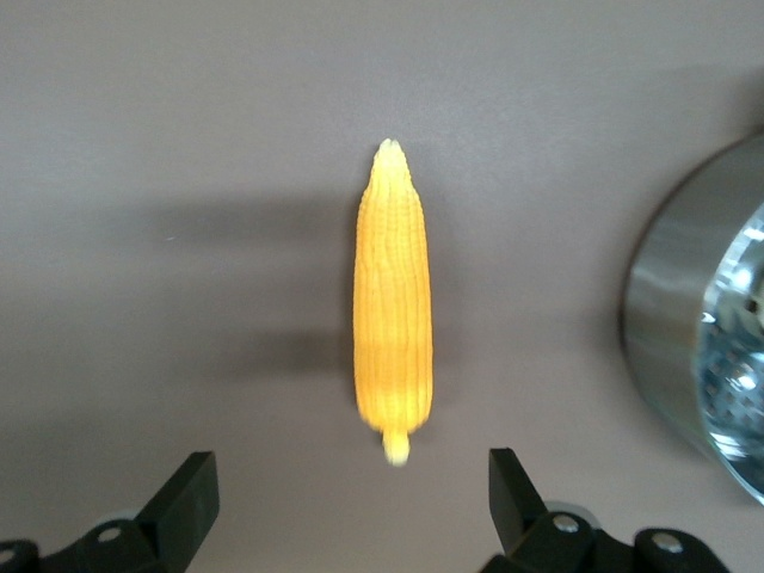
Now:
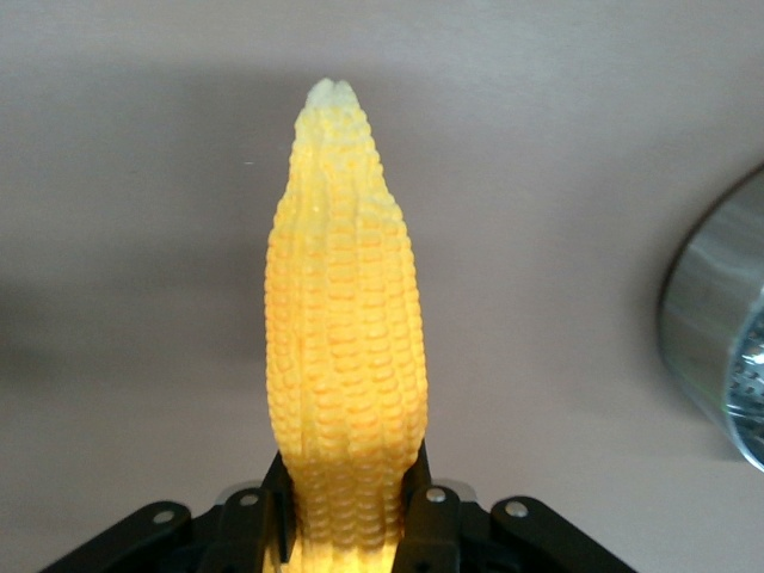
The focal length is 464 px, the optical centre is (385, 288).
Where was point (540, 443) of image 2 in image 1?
hidden
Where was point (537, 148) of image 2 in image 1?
[457, 194]
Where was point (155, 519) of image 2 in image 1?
on the gripper
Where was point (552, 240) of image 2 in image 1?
[492, 285]
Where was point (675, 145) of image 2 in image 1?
[592, 172]
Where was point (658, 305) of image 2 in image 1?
[621, 338]
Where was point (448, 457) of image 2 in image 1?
[433, 545]
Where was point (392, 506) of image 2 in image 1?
moved
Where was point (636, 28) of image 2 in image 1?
[526, 70]
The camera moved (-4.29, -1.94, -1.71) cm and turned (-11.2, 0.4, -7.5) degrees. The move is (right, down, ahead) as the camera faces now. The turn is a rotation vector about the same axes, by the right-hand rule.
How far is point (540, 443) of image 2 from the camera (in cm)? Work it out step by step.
Match in image 1: hidden, so can't triangulate
Depth ~ 40.0 cm
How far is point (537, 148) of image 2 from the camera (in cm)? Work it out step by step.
Match in image 1: (457, 194)
Lens distortion: small
With the camera's turn undone = (457, 194) rotated by (11.2, -0.4, 7.5) degrees = (476, 106)
Shift in x = 476 - 537 = -61 px
Pixels from centre = 476 - 385 = 91 px
Depth = (focal length * move right - pixels from centre * move ahead) / shift = (464 * (-4.29) - 91 * (-1.71)) / (-61) = (-1990.56 - (-155.61)) / (-61) = -1834.95 / (-61) = 30.1 cm
